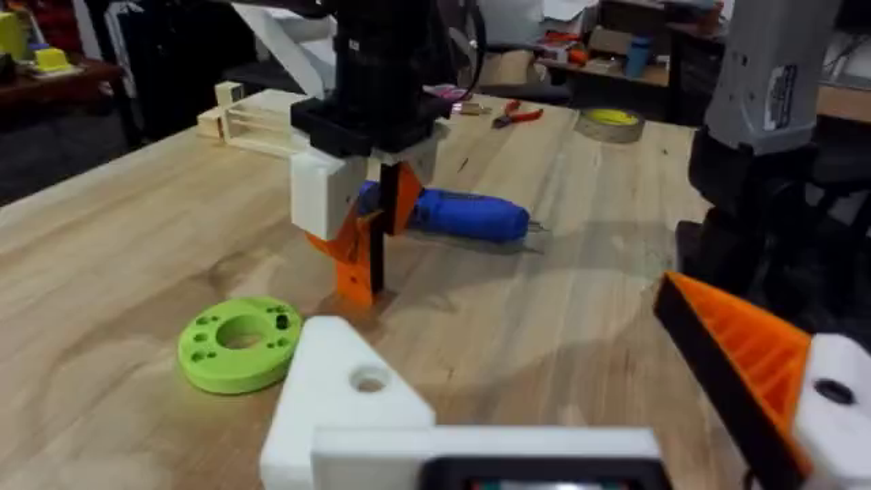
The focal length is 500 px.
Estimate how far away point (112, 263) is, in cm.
46.3
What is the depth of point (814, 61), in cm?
35.4
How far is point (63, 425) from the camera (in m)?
0.318
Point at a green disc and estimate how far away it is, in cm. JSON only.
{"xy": [237, 342], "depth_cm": 38.2}
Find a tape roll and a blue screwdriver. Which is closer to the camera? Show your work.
Tape roll: pixel (609, 124), depth ≈ 79.5 cm
Blue screwdriver: pixel (477, 217), depth ≈ 50.4 cm
Compare the depths: 50.4 < 79.5
Closer: blue screwdriver
